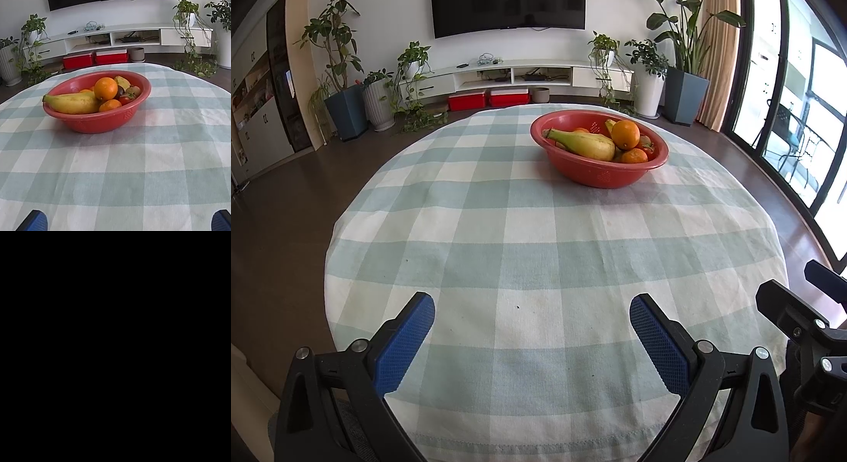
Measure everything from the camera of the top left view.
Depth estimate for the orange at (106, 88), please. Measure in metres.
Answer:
0.315 metres.
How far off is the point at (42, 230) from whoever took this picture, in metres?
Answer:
0.090 metres.
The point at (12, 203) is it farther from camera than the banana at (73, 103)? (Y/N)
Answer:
N.
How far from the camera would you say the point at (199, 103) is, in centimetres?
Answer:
39.0 centimetres.
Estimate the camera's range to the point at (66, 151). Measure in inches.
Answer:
12.1 inches.
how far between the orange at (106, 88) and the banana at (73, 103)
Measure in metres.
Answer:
0.056 metres.
